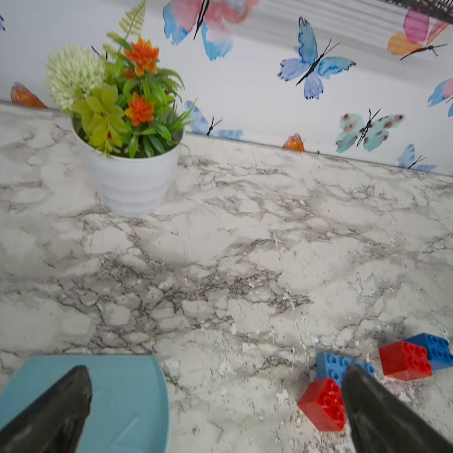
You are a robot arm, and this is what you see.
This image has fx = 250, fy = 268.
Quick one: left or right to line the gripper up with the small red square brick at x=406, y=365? Right.
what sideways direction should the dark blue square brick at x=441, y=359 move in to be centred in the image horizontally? Left.
